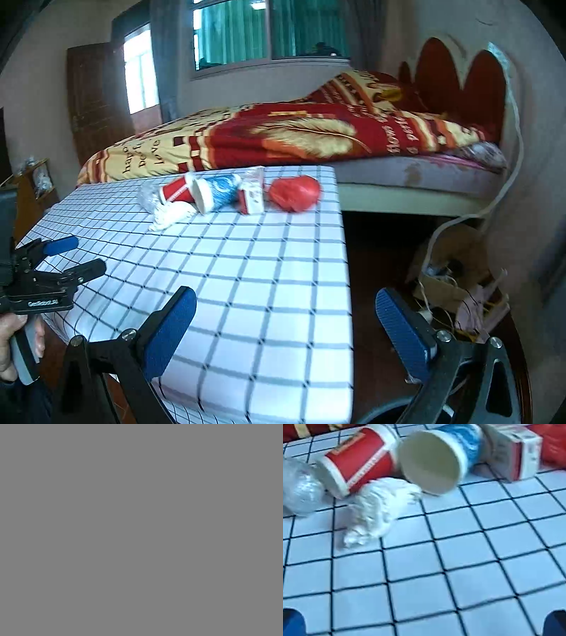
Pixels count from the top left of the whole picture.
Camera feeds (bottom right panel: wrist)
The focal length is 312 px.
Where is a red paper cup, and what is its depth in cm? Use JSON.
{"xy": [359, 459], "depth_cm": 31.1}
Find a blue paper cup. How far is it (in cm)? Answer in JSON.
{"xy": [441, 457], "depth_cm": 29.9}
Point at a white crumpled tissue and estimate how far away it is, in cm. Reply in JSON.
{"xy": [377, 510], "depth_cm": 27.6}
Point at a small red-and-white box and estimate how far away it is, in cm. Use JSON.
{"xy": [512, 447], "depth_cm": 30.8}
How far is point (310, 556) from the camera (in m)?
0.271
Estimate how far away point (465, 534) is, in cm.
27.7
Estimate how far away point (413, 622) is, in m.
0.212
